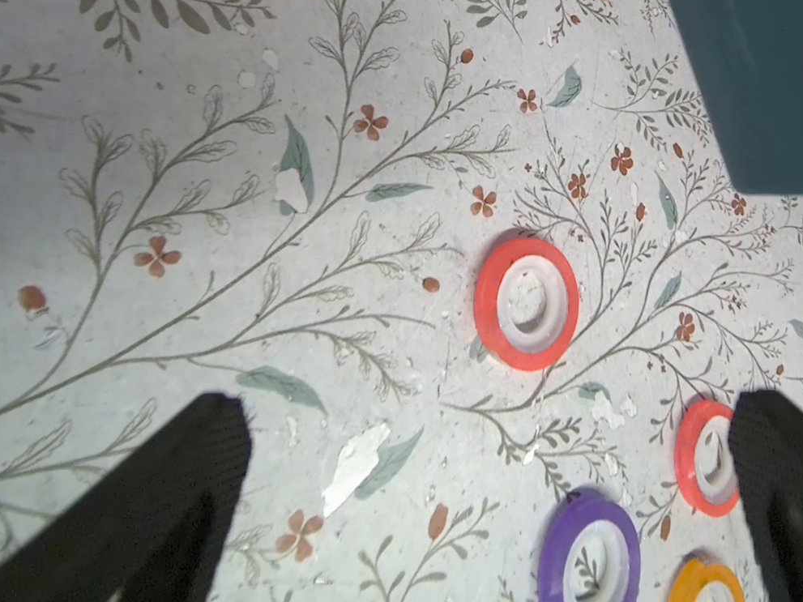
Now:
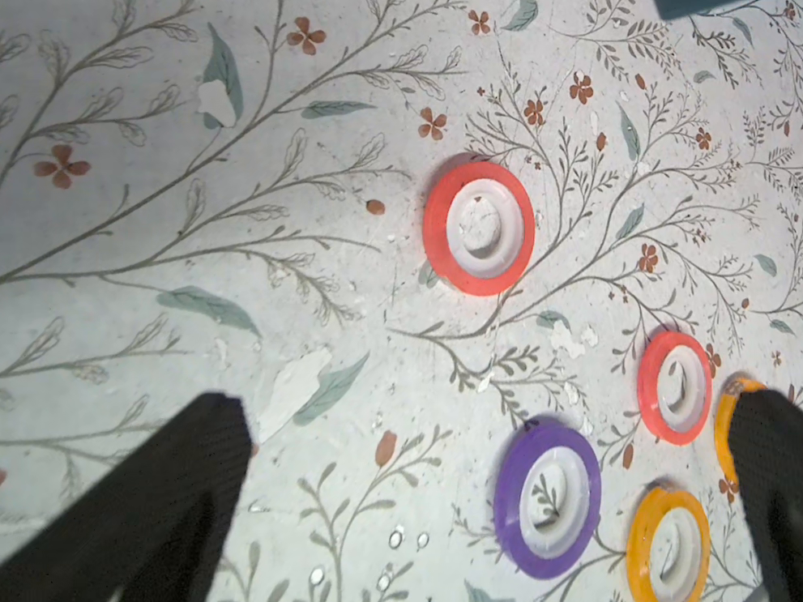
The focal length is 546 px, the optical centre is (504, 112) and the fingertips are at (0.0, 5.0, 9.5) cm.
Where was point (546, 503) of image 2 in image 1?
[586, 576]
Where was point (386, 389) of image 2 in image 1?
[439, 462]
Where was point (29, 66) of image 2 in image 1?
[131, 163]
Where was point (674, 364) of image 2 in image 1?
[711, 434]
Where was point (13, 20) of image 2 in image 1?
[119, 122]
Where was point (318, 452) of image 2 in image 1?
[376, 525]
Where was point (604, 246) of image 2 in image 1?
[642, 316]
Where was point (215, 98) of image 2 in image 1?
[289, 186]
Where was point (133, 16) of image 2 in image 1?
[220, 112]
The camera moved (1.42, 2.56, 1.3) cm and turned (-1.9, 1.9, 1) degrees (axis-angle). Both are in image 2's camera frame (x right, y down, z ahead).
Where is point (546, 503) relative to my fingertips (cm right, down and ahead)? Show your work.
Same point in image 1: (586, 576)
Lens distortion: small, but non-square pixels can throw off triangulation
Estimated depth ~ 24.3 cm
Right of the camera ~ 1.9 cm
Down from the camera ~ 16.4 cm
From the fingertips = (right, down, depth) - fingertips = (1.9, 16.4, 24.3) - (0.0, 5.0, 9.5) = (1.9, 11.4, 14.8) cm
Is that point where the fingertips would close? no
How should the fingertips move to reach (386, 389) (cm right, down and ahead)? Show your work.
Same point in image 1: (439, 462)
Lens distortion: small, but non-square pixels can throw off triangulation
Estimated depth ~ 21.1 cm
Right of the camera ~ -4.5 cm
Down from the camera ~ 10.0 cm
From the fingertips = (right, down, depth) - fingertips = (-4.5, 10.0, 21.1) - (0.0, 5.0, 9.5) = (-4.5, 5.0, 11.6) cm
Is that point where the fingertips would close? no
